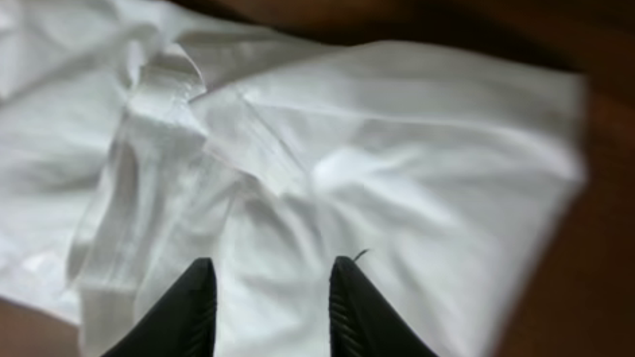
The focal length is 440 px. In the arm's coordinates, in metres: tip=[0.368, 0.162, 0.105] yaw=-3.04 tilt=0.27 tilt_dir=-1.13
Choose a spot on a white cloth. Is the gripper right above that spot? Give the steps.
White cloth: pixel (291, 152)
Spot straight below the gripper: (296, 166)
Gap right in the picture ≈ -0.002 m
Gap up in the picture ≈ 0.006 m
Picture right, in the arm's axes = (cos(yaw), sin(yaw)) = (cos(-3.04), sin(-3.04)) = (-0.995, -0.101)
Picture up, in the arm's axes = (-sin(yaw), cos(yaw)) = (0.101, -0.995)
Move = gap right × picture right + gap up × picture up = -0.002 × (-0.995, -0.101) + 0.006 × (0.101, -0.995) = (0.003, -0.006) m
Goal = tip + move = (0.368, 0.162) + (0.003, -0.006) = (0.371, 0.156) m
Length of the move = √(0.003² + (-0.006)²) = 0.007 m
Lined up (within 0.02 m)? 0.007 < 0.02, so yes
